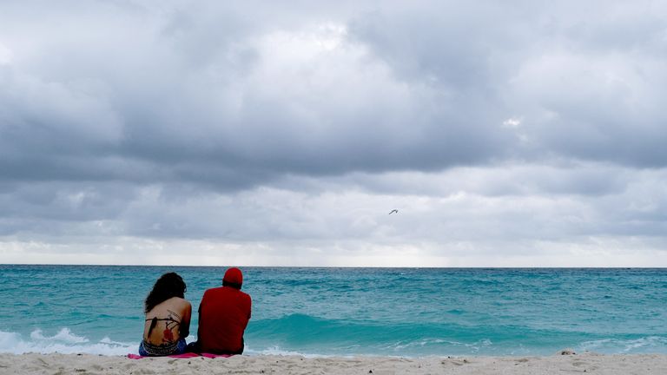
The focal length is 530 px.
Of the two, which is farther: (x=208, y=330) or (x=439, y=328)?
(x=439, y=328)

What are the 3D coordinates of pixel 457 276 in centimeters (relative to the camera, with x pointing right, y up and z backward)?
(1209, -869, -5134)

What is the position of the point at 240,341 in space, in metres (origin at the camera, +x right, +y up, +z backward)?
(-1.36, -2.25, -7.68)

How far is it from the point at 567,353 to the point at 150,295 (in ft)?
22.5

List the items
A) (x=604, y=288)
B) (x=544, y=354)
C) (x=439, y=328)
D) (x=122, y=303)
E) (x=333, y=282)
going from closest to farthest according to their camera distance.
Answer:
1. (x=544, y=354)
2. (x=439, y=328)
3. (x=122, y=303)
4. (x=604, y=288)
5. (x=333, y=282)

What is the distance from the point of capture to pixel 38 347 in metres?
13.8

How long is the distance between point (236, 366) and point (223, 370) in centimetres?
27

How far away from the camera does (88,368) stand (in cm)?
689

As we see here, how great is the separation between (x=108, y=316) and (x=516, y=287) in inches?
965

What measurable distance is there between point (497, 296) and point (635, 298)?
7024 millimetres

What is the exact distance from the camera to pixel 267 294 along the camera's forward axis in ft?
97.6

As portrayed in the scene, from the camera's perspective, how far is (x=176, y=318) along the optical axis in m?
7.14

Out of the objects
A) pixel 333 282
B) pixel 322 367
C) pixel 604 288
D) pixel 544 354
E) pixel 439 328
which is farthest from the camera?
pixel 333 282

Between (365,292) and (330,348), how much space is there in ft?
50.7

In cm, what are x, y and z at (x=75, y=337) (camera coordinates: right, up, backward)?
(-756, -438, -1538)

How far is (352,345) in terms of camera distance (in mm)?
14781

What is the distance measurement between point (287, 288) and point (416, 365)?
90.0 feet

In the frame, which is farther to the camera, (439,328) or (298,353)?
(439,328)

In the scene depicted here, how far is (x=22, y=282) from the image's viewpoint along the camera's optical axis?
39.0 metres

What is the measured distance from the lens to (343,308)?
22266mm

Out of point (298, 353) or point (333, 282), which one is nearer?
point (298, 353)

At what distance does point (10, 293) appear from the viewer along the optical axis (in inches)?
1091

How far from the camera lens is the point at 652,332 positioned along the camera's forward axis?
16.3 meters
